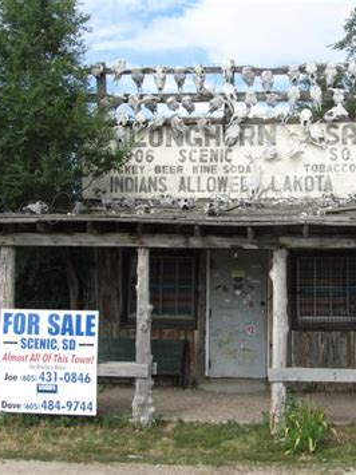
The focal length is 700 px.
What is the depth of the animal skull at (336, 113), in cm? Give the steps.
Endpoints: (323, 117), (348, 111)
Actual size ≈ 39.2 cm
Size in the image = sqrt((348 - 323)^2 + (117 - 111)^2) = 26 px
Distance from the camera = focal length * actual size / size in the image = 700 * 39.2 / 26 = 1055.4 cm
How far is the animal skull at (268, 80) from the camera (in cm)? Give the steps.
Endpoints: (266, 69), (267, 91)
Actual size ≈ 33.7 cm
Size in the image = sqrt((267 - 266)^2 + (91 - 69)^2) = 22 px
Distance from the camera = focal length * actual size / size in the image = 700 * 33.7 / 22 = 1072.3 cm
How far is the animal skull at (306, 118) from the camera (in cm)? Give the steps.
Endpoints: (305, 108), (305, 128)
Actual size ≈ 31.5 cm
Size in the image = 128 - 108 = 20 px
Distance from the camera = focal length * actual size / size in the image = 700 * 31.5 / 20 = 1102.5 cm
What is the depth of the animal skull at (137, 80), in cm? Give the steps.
Endpoints: (131, 70), (141, 90)
Actual size ≈ 35.5 cm
Size in the image = sqrt((141 - 131)^2 + (90 - 70)^2) = 22 px
Distance from the camera = focal length * actual size / size in the image = 700 * 35.5 / 22 = 1129.5 cm
